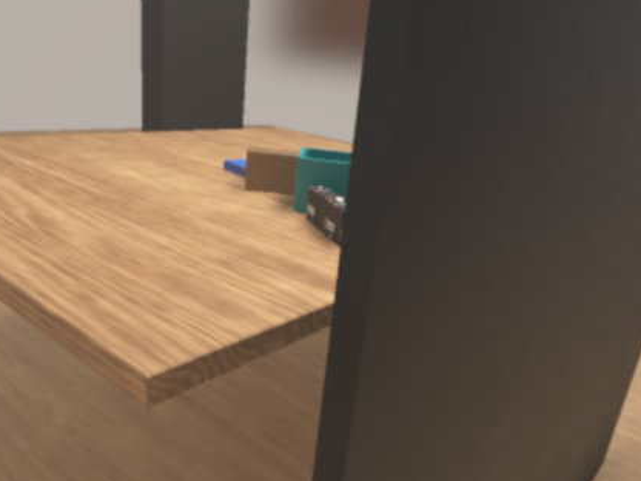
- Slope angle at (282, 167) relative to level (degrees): 90
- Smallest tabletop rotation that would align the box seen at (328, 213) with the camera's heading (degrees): 22
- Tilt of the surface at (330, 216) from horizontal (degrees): 90
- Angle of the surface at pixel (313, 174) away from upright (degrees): 0
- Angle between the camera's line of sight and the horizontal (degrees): 17
